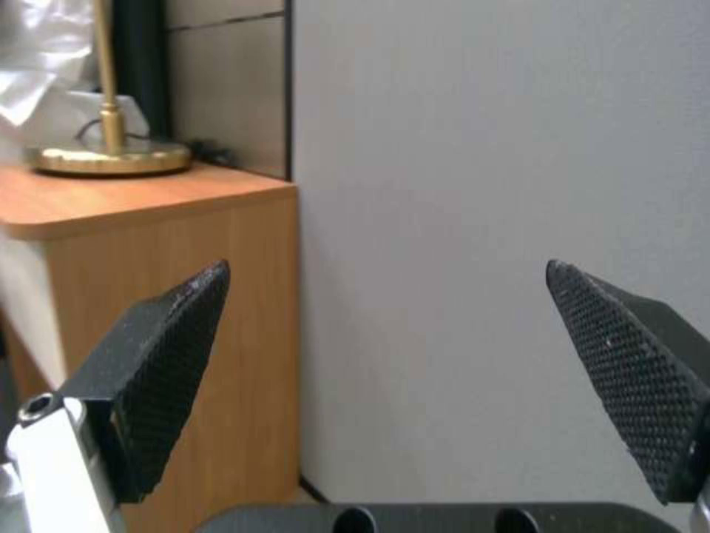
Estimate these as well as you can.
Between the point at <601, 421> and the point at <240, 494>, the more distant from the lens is the point at <240, 494>.
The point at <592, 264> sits 35.0 cm from the camera.
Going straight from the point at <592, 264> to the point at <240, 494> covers 55.4 cm.
